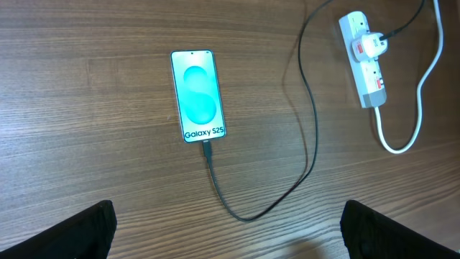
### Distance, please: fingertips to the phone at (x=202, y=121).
28.6 centimetres away.

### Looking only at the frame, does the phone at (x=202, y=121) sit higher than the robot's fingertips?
Yes.

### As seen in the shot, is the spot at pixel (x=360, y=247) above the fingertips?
No.

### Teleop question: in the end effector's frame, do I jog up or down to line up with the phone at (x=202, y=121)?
The gripper should go down.

